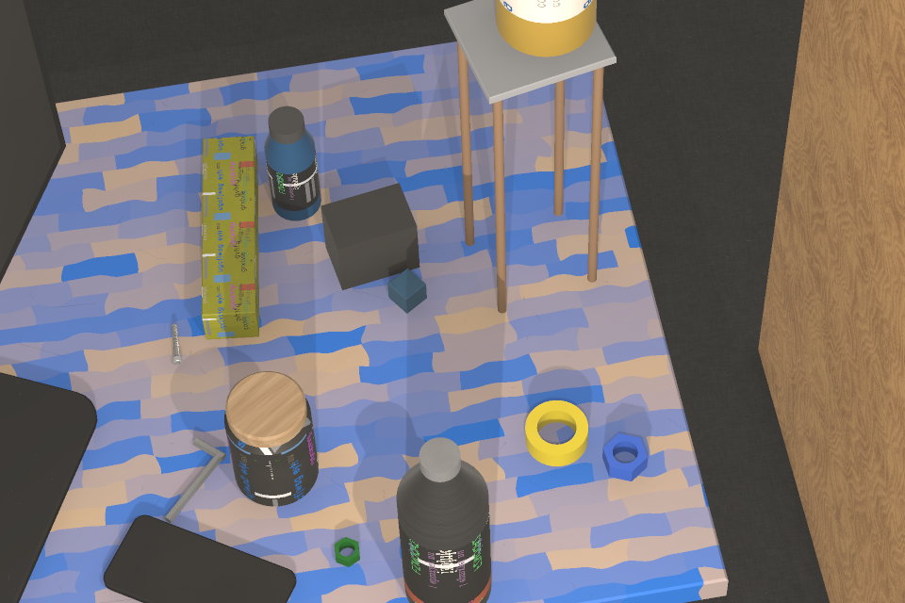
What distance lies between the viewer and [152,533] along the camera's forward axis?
206.9 cm

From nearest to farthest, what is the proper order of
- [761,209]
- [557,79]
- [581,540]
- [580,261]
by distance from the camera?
[557,79] < [581,540] < [580,261] < [761,209]

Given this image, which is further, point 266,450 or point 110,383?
point 110,383

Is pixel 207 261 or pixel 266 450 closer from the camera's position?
pixel 266 450

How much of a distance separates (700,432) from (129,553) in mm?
958

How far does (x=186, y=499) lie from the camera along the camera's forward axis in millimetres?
2088

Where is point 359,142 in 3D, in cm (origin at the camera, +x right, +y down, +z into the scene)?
(-8.2, -14.0, 228.6)

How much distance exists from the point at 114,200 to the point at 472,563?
1.700ft

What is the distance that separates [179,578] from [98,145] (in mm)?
444

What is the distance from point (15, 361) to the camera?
217.1cm

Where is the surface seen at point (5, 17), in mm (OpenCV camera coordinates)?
(-336, -213, 1947)

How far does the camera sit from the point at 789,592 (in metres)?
2.748

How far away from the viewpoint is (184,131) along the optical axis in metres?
2.298

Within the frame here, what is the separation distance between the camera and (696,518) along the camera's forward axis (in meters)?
2.072

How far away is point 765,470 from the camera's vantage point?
2.829 m

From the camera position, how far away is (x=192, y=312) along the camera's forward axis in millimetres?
2193

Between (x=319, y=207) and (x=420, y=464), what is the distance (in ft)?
1.421
